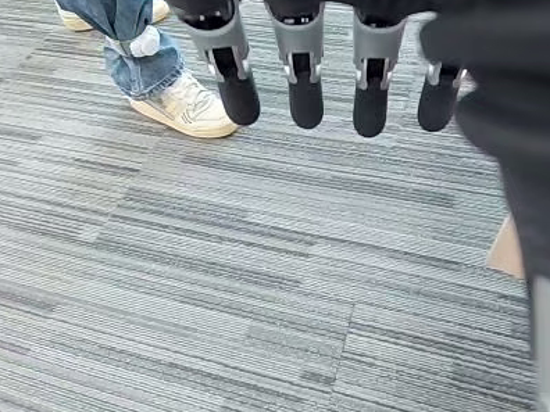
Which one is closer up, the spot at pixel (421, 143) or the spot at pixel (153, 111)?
spot at pixel (421, 143)
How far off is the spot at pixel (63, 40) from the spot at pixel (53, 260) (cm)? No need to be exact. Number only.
63
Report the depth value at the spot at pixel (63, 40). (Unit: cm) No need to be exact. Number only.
111
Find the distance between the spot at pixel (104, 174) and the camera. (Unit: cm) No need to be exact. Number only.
83
